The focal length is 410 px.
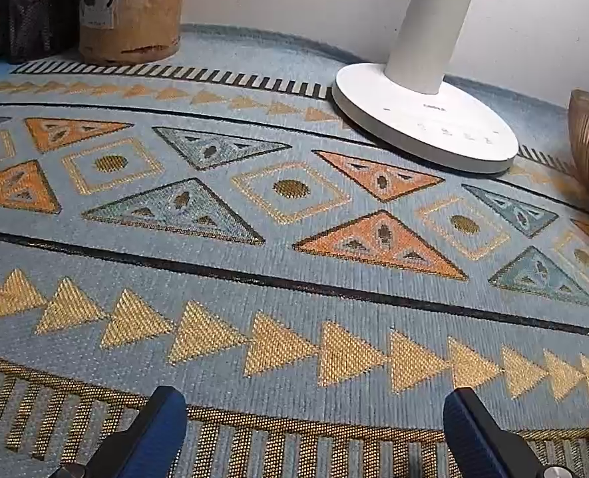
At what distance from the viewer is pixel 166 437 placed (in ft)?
0.31

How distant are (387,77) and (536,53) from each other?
0.607ft

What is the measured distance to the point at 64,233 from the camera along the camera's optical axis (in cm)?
16.4

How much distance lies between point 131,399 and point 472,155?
0.24m

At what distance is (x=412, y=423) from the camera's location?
0.420ft

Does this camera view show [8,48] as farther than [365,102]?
Yes

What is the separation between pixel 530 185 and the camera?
280 mm

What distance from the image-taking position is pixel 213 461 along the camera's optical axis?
0.11 m

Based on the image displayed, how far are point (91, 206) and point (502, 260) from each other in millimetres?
214

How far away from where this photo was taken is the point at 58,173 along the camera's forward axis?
7.62 inches

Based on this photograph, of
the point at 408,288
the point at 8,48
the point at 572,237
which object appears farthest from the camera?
the point at 8,48

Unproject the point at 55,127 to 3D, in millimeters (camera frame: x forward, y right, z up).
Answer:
(226, -154, 75)

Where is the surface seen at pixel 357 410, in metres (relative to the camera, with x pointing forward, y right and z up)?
(0.129, 0.021, -0.058)

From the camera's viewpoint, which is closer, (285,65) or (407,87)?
(407,87)

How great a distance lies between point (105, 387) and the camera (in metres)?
0.12

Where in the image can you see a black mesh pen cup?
(40, 6)

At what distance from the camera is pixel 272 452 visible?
4.48 inches

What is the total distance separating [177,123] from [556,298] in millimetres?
247
